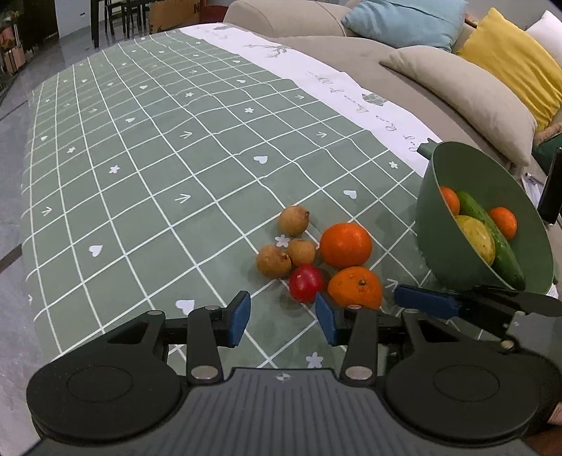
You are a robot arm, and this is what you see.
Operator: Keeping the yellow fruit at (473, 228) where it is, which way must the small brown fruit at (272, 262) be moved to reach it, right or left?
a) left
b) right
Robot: b
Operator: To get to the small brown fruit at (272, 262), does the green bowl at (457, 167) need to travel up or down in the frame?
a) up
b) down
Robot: b
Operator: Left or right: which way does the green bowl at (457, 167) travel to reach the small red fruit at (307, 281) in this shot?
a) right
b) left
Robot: b
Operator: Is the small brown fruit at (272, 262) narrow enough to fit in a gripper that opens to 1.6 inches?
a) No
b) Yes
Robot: b
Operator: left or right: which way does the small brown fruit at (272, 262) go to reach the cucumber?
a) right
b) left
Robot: a
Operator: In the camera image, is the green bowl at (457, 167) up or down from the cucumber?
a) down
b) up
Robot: b
